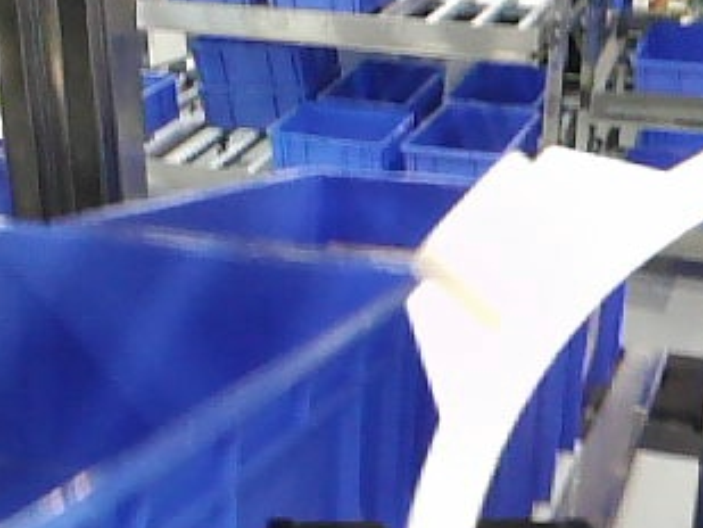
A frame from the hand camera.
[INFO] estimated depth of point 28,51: 39 inches.
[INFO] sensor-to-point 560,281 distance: 4 inches.
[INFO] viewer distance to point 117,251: 28 inches.
